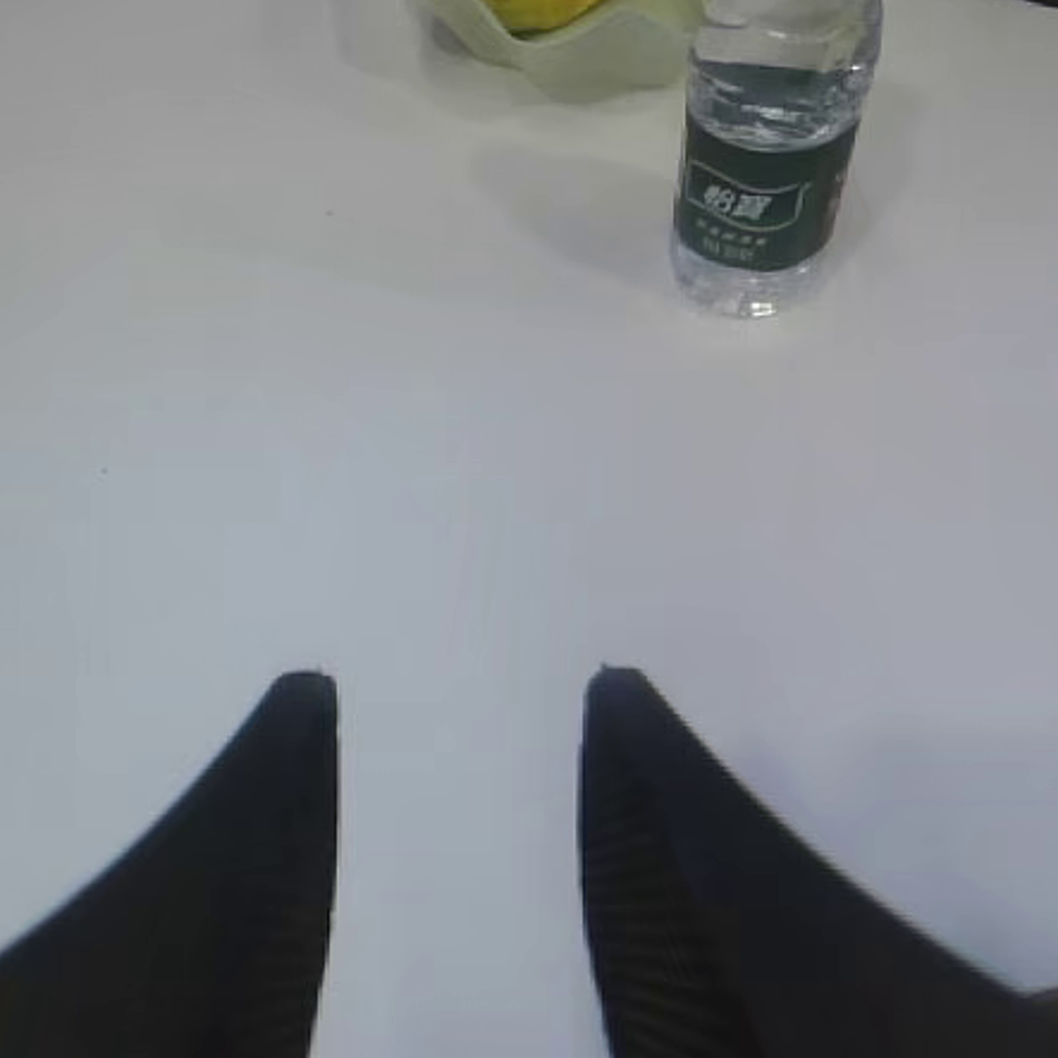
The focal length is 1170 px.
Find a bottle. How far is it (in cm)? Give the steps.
Position in the image: (786, 44)
Edges: (688, 86), (855, 128)
Apparent span = sqrt((855 - 688)^2 + (128 - 86)^2) = 172 px
Physical span: about 5.7 cm
Distance = focal length * physical span / apparent span = 1170 * 5.7 / 172 = 38.8 cm
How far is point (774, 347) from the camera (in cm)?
44.3
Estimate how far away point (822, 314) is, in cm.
45.2
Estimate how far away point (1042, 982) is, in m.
0.31
